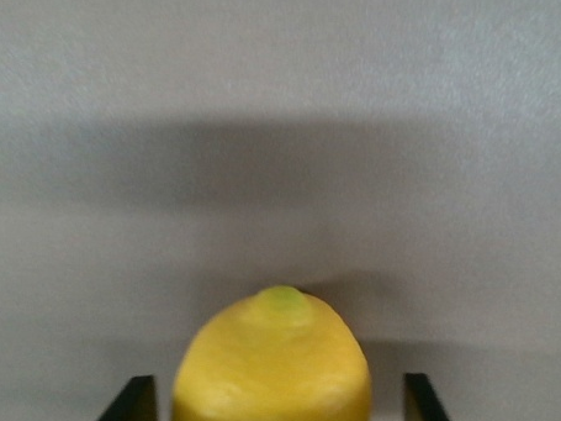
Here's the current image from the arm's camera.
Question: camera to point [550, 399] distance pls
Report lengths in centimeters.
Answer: 15.7 cm

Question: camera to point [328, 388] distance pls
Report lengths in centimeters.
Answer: 12.7 cm

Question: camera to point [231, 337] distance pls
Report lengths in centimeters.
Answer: 13.7 cm

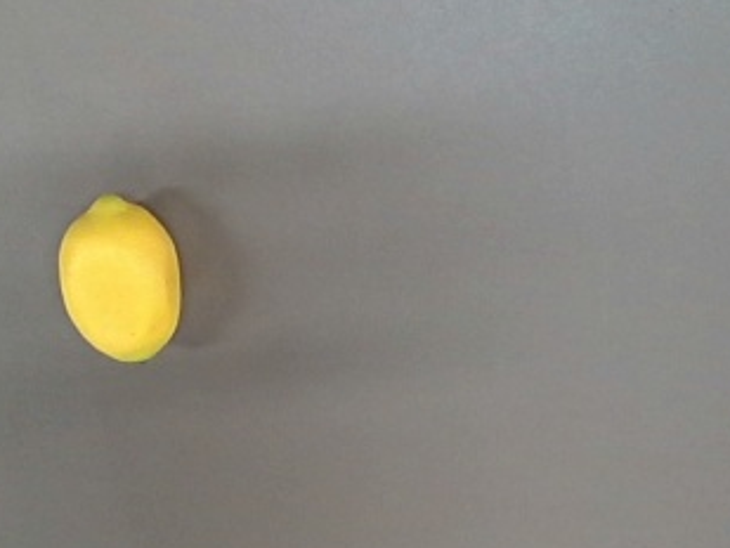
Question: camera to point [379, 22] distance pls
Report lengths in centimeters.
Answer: 49.2 cm

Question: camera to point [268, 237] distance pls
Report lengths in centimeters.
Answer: 52.1 cm

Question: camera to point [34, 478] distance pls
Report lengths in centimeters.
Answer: 56.1 cm

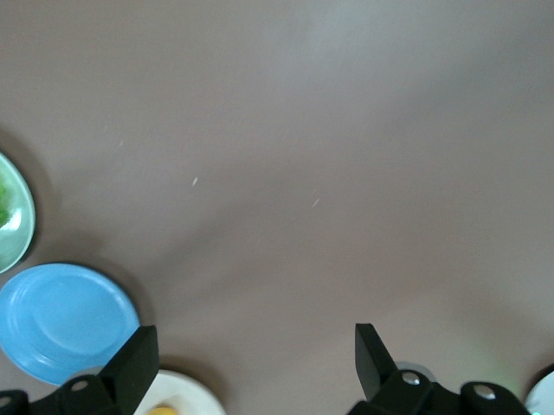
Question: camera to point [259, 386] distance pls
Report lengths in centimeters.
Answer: 52.2 cm

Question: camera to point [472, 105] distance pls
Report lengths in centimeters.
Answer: 40.5 cm

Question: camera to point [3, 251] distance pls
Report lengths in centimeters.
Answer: 42.7 cm

